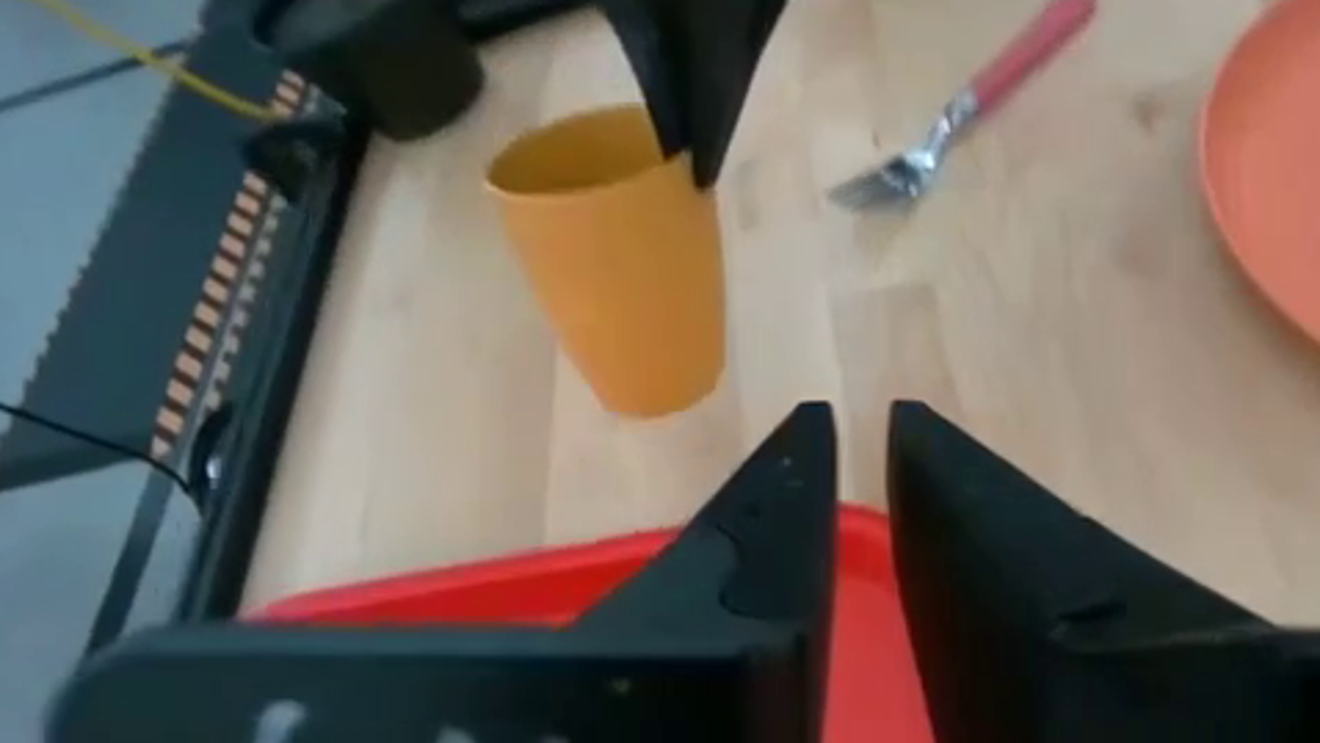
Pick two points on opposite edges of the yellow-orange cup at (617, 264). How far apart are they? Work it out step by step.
Actual size ~ 6.6 cm
Edge pixels: (538, 302), (715, 218)
Size in the image = sqrt((715 - 538)**2 + (302 - 218)**2) = 196 px
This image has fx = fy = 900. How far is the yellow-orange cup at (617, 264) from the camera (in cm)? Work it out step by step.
Distance from the camera = focal length * actual size / size in the image = 900 * 6.6 / 196 = 30.3 cm
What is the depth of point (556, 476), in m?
0.406
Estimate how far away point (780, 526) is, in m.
0.073
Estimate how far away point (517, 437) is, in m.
0.424
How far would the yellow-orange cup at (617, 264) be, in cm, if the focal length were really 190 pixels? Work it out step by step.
Distance from the camera = focal length * actual size / size in the image = 190 * 6.6 / 196 = 6.4 cm
